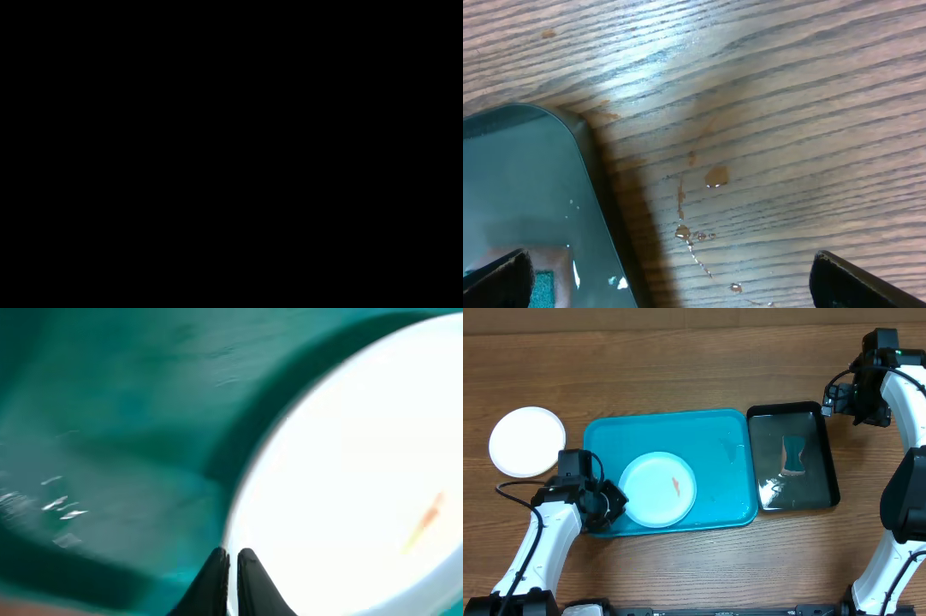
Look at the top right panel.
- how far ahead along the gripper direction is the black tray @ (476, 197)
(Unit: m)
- 0.081 m
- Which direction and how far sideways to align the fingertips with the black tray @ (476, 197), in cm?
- 12.1 cm left
